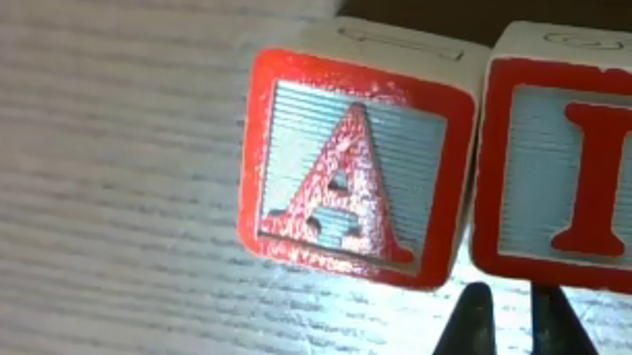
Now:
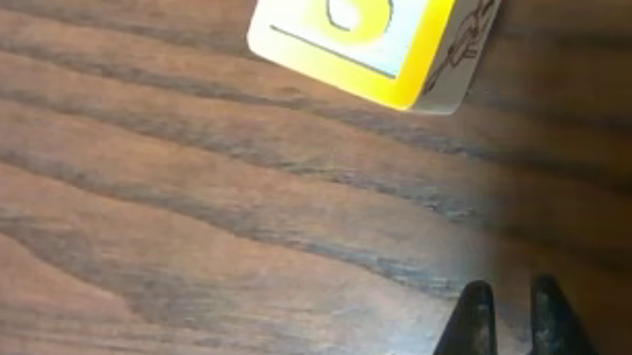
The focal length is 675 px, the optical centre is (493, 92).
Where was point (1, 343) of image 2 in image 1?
out of view
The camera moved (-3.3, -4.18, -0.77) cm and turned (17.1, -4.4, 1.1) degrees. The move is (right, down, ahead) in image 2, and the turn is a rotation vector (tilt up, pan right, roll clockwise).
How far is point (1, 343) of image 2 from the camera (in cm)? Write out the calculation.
In image 1: out of view, so can't triangulate
Estimated depth ≈ 14.3 cm
